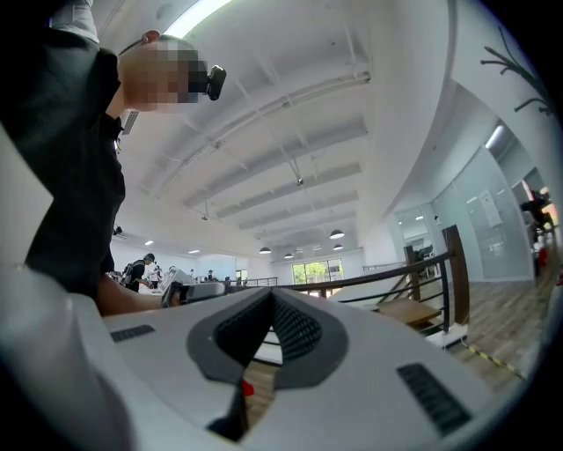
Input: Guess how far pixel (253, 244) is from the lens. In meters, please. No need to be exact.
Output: roughly 6.6m
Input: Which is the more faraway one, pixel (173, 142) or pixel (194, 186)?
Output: pixel (194, 186)
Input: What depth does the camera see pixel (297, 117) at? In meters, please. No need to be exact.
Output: roughly 2.1m
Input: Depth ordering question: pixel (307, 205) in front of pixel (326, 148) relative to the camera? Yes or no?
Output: no
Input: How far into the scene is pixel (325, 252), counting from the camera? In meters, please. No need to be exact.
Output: roughly 6.7m
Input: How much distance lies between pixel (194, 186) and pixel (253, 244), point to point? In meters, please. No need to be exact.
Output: roughly 4.0m
